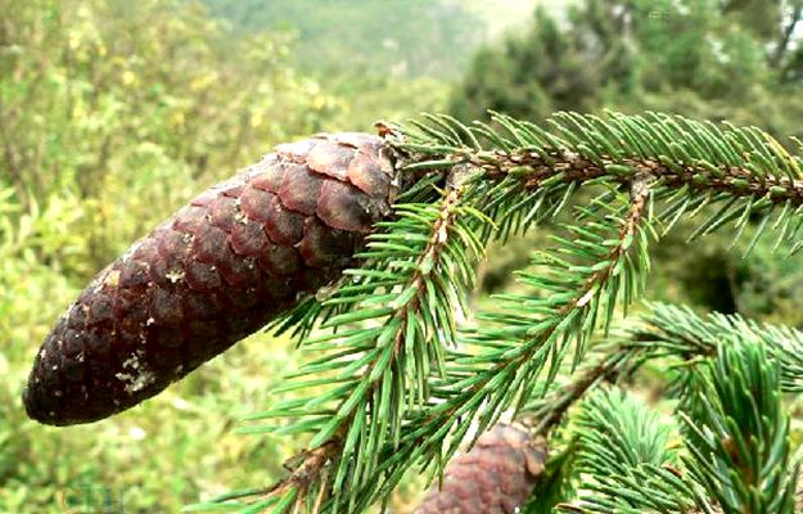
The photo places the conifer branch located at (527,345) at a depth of 271 millimeters.
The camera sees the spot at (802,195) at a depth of 295 millimeters.
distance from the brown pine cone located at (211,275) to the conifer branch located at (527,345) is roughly 74 millimeters
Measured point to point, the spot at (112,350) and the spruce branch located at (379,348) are 68 millimeters apart.
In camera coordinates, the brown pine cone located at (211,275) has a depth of 281 millimeters.
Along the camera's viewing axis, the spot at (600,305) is 277 millimeters out.
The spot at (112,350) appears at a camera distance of 286 millimeters.
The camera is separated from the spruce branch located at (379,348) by 261 millimeters.
